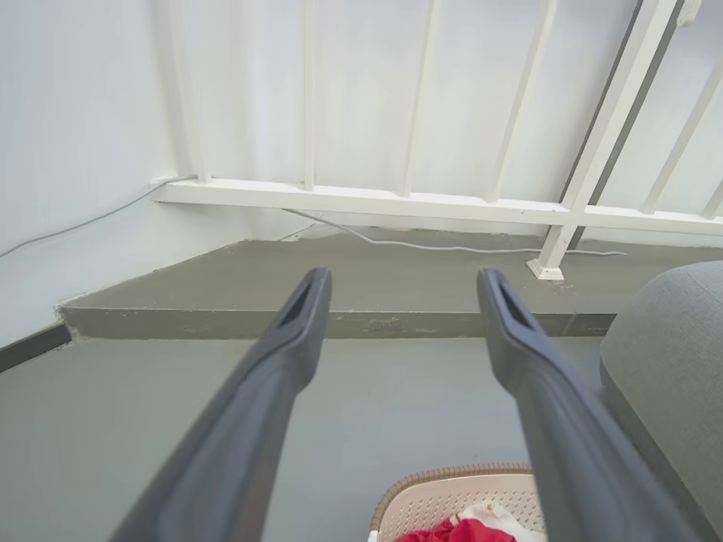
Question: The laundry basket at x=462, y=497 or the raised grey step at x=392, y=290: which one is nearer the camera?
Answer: the laundry basket

